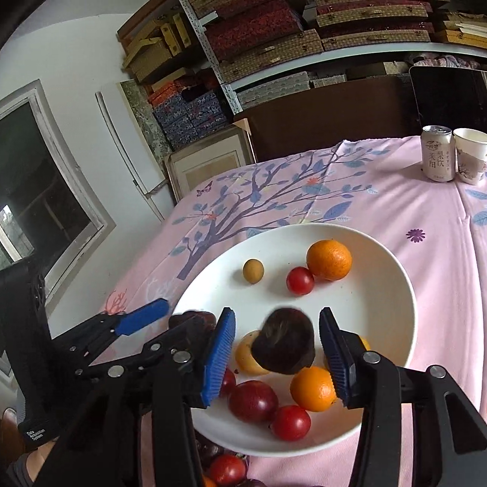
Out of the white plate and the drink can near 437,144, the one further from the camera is the drink can.
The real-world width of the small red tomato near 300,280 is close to 29 mm.
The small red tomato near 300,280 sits 236 mm from the camera.
